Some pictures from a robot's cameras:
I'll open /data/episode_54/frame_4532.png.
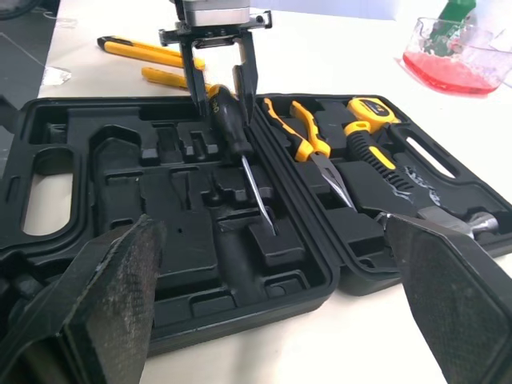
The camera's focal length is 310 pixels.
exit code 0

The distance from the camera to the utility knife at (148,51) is forty-one centimetres.
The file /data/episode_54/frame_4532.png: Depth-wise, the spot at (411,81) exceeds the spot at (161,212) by thirty-three centimetres.
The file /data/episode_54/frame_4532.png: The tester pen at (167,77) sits thirty-seven centimetres from the camera.
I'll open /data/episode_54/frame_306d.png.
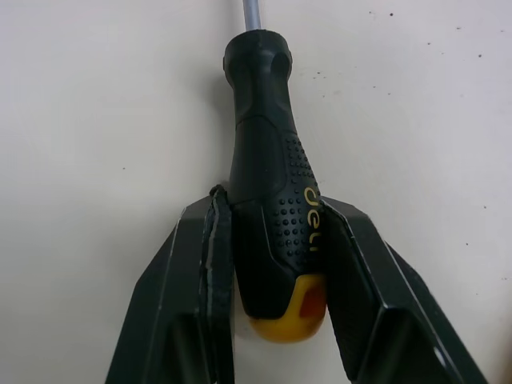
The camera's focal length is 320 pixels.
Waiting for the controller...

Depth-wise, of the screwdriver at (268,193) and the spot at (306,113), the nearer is the screwdriver at (268,193).
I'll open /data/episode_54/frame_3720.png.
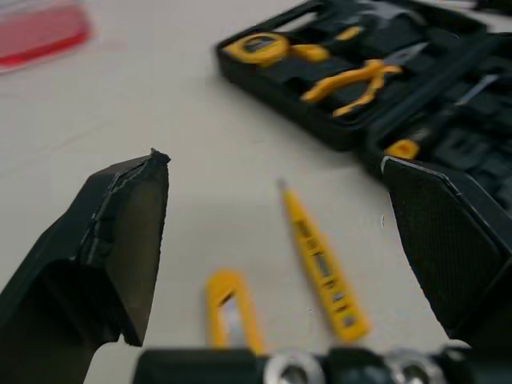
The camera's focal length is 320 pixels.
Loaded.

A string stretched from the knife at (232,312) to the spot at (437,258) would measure fifteen centimetres.
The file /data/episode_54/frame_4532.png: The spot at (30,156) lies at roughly twenty-two centimetres from the camera.
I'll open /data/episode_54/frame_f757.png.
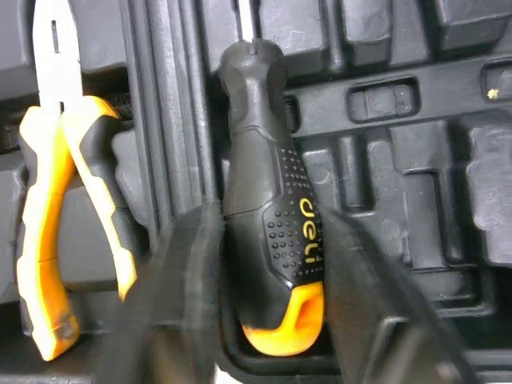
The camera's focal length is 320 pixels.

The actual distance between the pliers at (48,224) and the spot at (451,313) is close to fifteen centimetres.
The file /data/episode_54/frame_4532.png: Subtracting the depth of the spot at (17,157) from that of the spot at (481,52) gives twenty-eight centimetres.
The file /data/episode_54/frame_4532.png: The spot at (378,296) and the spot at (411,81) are forty-six centimetres apart.
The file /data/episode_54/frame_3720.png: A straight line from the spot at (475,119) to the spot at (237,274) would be twenty-four centimetres long.
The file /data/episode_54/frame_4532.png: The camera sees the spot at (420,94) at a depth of fifty centimetres.
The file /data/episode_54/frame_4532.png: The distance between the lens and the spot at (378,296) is twenty-one centimetres.
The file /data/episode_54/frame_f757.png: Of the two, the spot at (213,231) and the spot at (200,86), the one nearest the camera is the spot at (213,231).
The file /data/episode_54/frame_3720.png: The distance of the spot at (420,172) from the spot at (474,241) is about two centimetres.
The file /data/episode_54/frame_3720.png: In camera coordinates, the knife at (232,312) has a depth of twenty centimetres.
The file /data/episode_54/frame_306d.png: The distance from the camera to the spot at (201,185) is ten centimetres.
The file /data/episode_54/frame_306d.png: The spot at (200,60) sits eleven centimetres from the camera.
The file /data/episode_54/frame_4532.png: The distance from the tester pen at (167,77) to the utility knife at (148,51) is eight centimetres.
